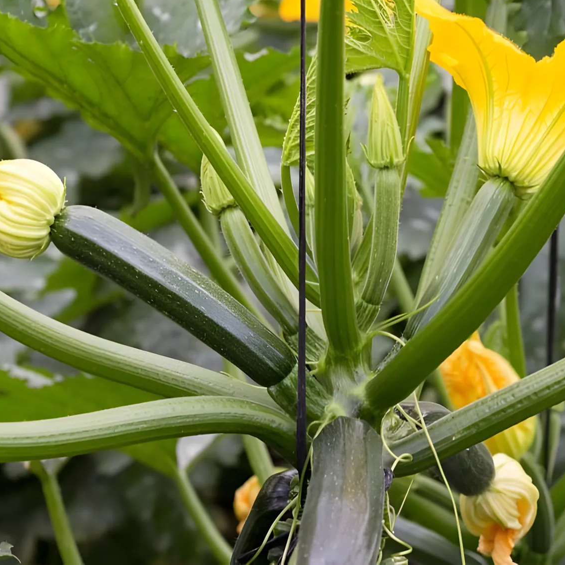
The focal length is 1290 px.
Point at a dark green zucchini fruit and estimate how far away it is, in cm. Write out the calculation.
Pixel: (172, 289)
Endpoints: (60, 213), (292, 369)
Span in pixels = sqrt((292 - 60)**2 + (369 - 213)**2) = 280 px
Physical span ~ 14.5 cm
Distance from the camera = focal length * physical span / span in pixels = 1290 * 14.5 / 280 = 66.8 cm
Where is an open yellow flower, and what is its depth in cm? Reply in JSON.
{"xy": [550, 95], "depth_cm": 66.9}
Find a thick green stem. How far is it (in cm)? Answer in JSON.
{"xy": [333, 161], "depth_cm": 58.4}
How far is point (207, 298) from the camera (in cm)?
67.1
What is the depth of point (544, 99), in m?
0.67
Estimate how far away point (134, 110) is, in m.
0.85
